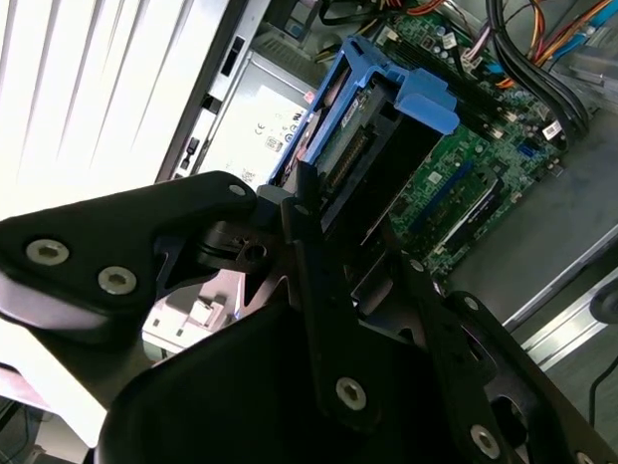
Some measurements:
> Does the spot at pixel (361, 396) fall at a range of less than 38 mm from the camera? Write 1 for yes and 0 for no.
0
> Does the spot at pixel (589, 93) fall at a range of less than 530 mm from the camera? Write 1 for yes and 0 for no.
1
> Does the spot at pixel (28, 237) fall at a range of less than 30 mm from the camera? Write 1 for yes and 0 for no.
0
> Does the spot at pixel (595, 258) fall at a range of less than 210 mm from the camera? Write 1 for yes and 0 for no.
0
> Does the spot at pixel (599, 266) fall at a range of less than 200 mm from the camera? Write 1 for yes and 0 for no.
0
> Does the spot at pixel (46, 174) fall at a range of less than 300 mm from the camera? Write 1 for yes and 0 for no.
0
